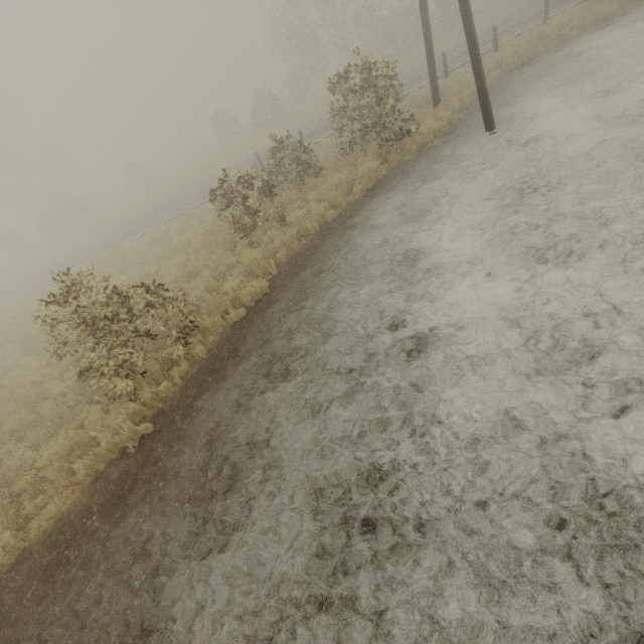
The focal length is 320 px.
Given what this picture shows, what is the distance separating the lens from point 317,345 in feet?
19.7

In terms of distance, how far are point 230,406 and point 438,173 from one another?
27.4 feet

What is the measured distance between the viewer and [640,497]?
2959 millimetres

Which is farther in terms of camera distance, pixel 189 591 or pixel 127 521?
pixel 127 521

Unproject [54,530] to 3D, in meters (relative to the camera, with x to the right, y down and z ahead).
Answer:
(-4.34, 3.39, 5.23)

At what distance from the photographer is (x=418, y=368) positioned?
4832 millimetres

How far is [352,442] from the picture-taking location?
173 inches

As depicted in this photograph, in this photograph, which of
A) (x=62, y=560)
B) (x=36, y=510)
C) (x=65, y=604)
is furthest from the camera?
(x=36, y=510)

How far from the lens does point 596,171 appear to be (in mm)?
6578

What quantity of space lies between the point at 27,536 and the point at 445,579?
6513 mm

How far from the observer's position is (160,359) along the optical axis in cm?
715

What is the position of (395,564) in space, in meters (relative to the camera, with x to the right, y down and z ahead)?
(0.75, 2.46, 3.27)

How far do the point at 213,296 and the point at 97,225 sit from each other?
2390 centimetres

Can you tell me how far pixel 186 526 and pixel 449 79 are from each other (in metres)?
18.1

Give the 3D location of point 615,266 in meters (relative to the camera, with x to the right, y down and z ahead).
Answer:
(4.39, -0.84, 4.82)

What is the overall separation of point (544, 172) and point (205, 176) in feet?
76.9

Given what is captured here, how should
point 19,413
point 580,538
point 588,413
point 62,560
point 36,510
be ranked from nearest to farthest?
1. point 580,538
2. point 588,413
3. point 62,560
4. point 36,510
5. point 19,413

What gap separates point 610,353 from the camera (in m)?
3.96

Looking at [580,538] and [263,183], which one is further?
[263,183]

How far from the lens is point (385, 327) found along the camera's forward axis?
18.7 feet

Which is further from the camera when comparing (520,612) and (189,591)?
(189,591)
